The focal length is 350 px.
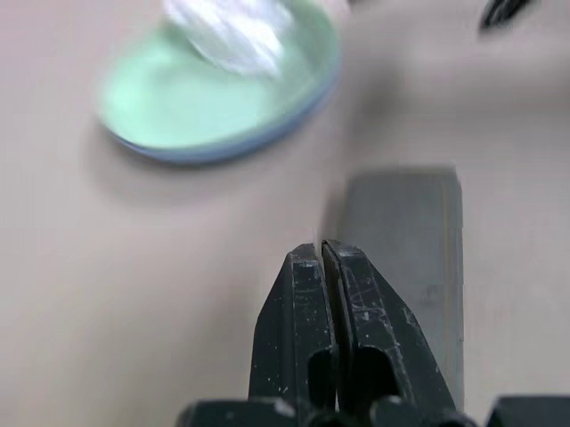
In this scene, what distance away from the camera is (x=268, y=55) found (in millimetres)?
280

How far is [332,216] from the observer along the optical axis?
0.201m

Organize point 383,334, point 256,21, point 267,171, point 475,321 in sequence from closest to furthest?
point 383,334 < point 475,321 < point 267,171 < point 256,21

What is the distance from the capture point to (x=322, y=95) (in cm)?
24.3

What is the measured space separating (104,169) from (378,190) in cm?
19.7

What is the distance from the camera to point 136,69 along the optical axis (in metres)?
0.306

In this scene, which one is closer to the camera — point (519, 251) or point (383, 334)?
point (383, 334)

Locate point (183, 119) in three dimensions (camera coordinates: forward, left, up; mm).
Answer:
(264, 75, 73)

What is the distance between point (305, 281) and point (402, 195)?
127 millimetres

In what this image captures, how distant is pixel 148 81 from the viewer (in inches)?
11.69

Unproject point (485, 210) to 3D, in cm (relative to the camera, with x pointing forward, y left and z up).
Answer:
(18.8, -10.9, 0.4)

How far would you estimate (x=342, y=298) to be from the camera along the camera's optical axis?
7.2 centimetres

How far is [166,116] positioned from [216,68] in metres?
0.065

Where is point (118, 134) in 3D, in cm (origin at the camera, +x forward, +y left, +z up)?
(25.4, 11.9, 6.0)

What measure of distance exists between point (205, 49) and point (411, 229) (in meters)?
0.239

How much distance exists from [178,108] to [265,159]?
0.092 metres

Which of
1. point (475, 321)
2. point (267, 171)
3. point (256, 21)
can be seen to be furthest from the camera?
point (256, 21)

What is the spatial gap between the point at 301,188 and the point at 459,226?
90 millimetres

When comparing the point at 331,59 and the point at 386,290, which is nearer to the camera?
the point at 386,290

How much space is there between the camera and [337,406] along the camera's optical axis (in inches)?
2.66

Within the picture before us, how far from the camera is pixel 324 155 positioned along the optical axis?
0.229 metres

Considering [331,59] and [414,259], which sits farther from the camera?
[331,59]

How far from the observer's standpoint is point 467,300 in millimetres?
164
